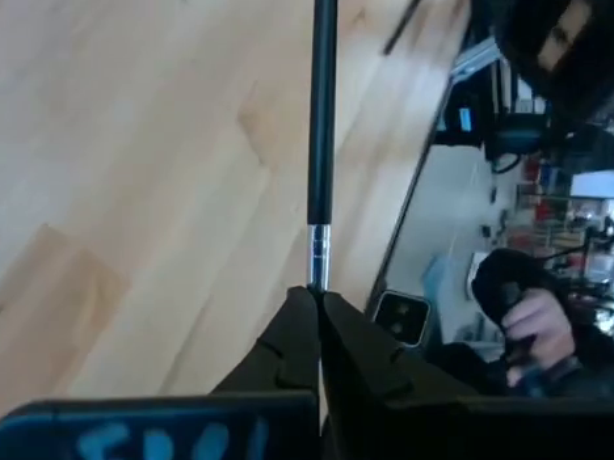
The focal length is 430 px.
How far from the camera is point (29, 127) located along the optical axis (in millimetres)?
128

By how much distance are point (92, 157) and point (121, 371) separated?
8.6 cm

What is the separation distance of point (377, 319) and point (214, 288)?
200mm

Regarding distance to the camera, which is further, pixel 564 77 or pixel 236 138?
pixel 236 138

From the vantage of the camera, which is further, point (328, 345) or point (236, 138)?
point (236, 138)

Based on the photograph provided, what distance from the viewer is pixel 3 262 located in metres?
0.126

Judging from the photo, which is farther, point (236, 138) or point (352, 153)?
point (352, 153)

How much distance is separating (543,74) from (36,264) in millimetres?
205

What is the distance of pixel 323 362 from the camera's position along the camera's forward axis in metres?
0.090

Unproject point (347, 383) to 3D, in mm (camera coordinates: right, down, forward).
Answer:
(7, 28, 76)

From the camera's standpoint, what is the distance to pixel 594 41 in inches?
6.23

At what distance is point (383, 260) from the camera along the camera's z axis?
402 millimetres

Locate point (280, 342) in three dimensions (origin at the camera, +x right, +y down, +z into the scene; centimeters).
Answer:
(-0.5, 2.0, 7.5)

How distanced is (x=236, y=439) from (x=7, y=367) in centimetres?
13.4

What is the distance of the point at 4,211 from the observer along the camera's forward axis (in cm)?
12.4

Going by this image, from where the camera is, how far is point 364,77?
0.323 m

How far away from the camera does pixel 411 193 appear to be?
1.470ft

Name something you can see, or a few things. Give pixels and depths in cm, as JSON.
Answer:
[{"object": "thin brush", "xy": [319, 115], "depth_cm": 10.0}]
